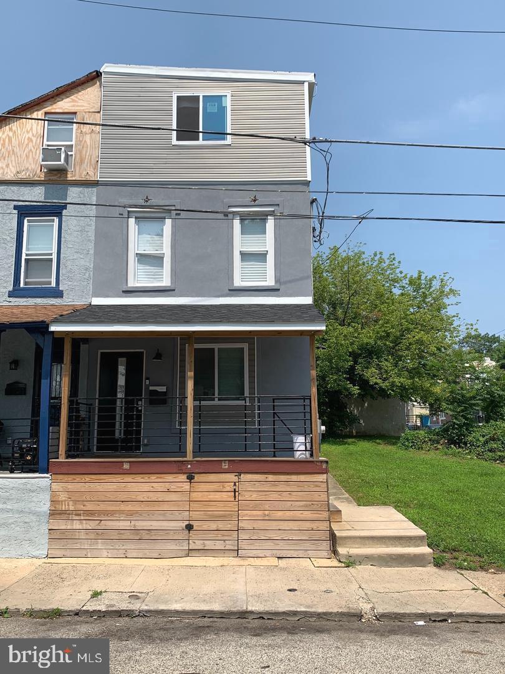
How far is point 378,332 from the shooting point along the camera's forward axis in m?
21.5

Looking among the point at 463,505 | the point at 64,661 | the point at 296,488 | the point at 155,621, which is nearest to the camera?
the point at 64,661

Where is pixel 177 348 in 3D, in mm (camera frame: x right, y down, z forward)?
(-1516, 233, 10445)

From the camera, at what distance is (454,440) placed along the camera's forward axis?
17156 mm

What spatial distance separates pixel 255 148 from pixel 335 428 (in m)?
14.1

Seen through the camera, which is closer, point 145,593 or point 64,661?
point 64,661

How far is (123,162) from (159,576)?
25.8 feet

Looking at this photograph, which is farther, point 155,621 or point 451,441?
point 451,441

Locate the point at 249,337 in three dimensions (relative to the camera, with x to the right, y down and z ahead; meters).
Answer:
(-0.07, 0.01, 10.25)

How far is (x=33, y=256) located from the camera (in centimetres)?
1043

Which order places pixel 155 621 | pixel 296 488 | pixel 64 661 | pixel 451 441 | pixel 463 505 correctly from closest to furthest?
pixel 64 661, pixel 155 621, pixel 296 488, pixel 463 505, pixel 451 441

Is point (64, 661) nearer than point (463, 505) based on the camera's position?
Yes

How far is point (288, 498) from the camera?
8.21m

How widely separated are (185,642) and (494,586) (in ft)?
13.3

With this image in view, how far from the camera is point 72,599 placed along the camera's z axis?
6.19m

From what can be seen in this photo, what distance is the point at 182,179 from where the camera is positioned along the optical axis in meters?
10.6

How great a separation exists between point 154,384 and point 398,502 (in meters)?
5.34

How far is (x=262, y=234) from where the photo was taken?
34.4 ft

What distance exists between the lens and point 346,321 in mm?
23719

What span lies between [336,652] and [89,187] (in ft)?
30.4

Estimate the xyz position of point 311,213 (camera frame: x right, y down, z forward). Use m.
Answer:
(1.20, -2.53, 10.57)

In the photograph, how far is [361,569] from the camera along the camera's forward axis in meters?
7.37

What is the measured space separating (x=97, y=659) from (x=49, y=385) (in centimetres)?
501
